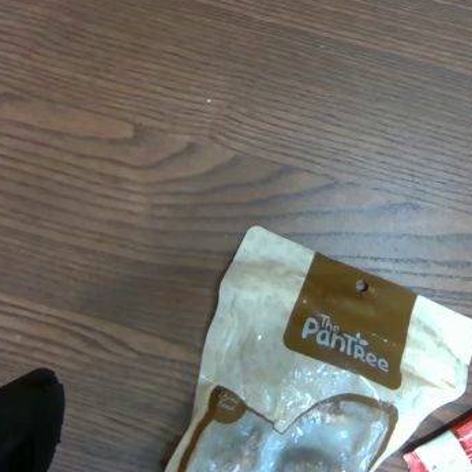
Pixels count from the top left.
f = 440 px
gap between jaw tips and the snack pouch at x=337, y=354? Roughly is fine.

153 mm.

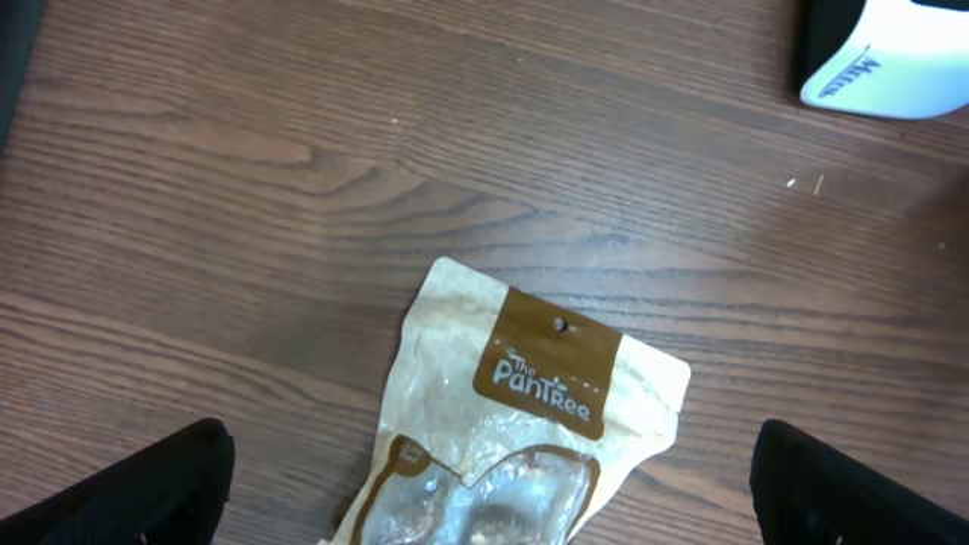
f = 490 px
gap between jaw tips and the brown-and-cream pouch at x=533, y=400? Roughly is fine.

156 mm.

